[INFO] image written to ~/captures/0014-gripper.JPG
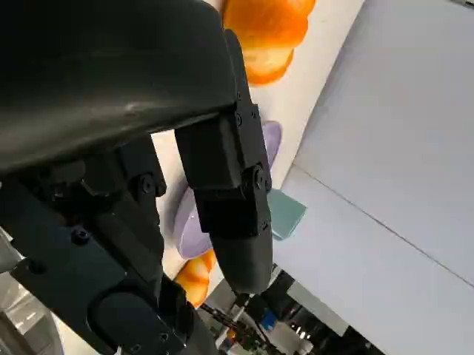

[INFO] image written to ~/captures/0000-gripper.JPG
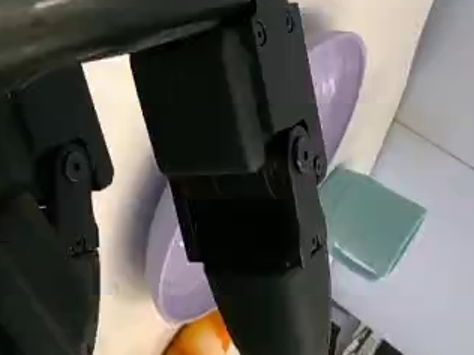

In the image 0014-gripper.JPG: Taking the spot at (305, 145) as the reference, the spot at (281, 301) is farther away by 60 in.
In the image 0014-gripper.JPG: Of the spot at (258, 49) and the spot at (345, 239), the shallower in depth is the spot at (258, 49).
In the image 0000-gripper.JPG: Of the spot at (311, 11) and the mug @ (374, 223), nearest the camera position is the spot at (311, 11).
